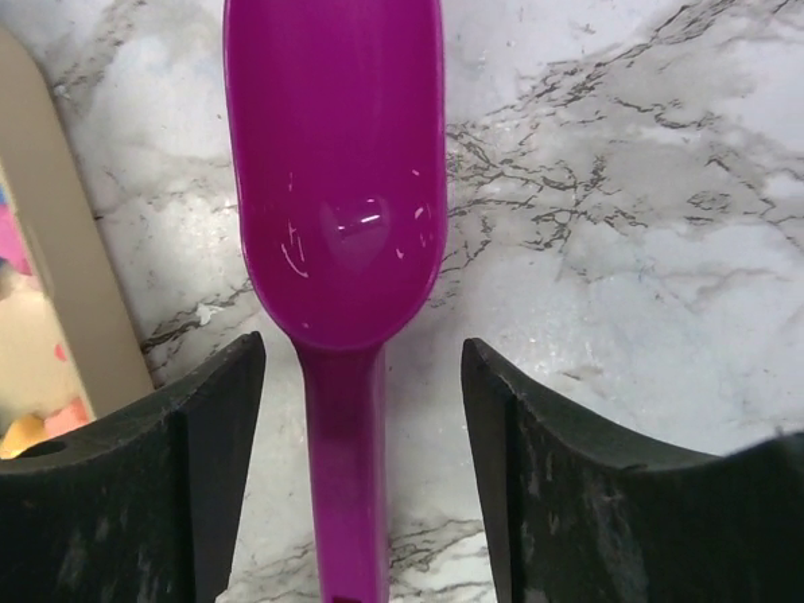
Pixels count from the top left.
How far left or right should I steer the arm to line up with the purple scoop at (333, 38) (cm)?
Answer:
0.6 centimetres to the left.
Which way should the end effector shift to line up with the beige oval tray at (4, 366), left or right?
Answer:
Left.
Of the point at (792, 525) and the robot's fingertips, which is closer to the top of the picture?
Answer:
The robot's fingertips.
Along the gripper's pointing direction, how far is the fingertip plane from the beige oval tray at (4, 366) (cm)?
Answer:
1.8 centimetres.
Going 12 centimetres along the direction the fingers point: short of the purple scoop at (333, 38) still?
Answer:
No.
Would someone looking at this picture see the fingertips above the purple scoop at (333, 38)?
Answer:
No.
